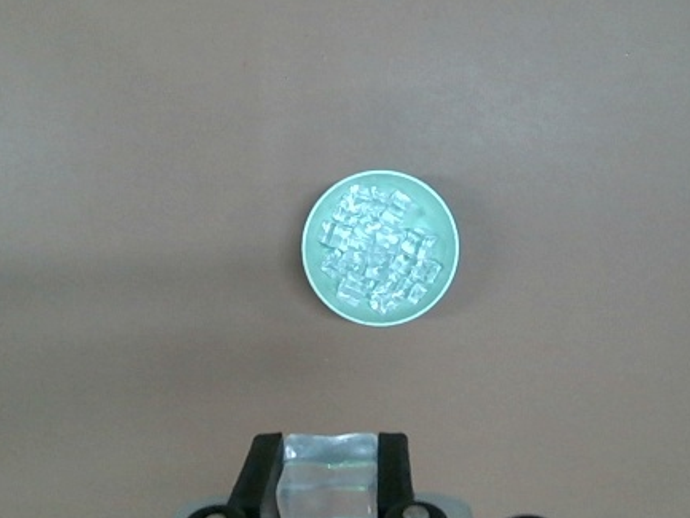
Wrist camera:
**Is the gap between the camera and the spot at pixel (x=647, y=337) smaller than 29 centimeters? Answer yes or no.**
No

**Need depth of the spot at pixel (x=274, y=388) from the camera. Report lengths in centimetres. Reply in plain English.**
Its depth is about 60.7 centimeters.

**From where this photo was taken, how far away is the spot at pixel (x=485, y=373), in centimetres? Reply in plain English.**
Around 59.6 centimeters.

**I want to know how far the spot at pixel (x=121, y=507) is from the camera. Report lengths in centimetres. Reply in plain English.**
Looks like 63.1 centimeters.

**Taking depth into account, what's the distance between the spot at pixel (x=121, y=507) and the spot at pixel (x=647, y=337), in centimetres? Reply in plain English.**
It comes to 54.7 centimeters.

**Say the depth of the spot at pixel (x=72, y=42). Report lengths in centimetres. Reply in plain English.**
The depth is 57.0 centimeters.

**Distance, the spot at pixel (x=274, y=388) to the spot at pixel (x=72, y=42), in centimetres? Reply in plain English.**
37.5 centimeters

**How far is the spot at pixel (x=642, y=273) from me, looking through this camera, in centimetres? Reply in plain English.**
Close to 57.6 centimeters.

